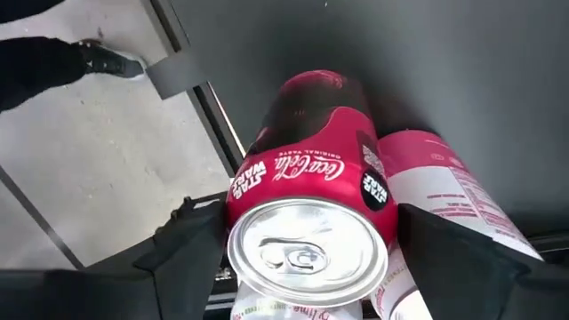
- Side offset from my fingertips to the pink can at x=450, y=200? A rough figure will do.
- right 6 cm
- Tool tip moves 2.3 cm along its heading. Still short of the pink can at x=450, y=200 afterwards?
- no
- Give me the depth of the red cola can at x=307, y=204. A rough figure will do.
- about 8 cm
